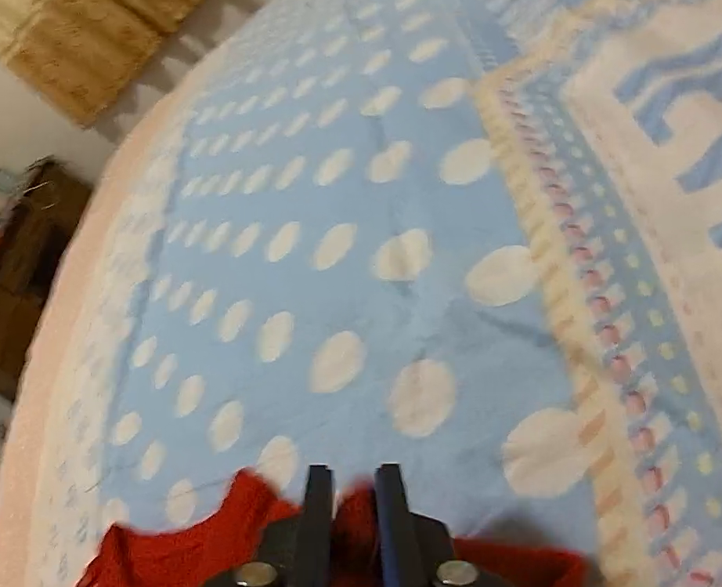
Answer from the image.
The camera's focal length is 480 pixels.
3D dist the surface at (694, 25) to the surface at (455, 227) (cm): 18.5
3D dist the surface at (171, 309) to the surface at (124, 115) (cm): 212.6
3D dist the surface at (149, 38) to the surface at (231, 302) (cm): 196.5
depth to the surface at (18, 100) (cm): 185.3
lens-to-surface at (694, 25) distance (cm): 18.4
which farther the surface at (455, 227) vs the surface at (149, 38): surface at (149, 38)
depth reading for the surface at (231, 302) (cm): 33.1
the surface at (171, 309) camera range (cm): 39.8
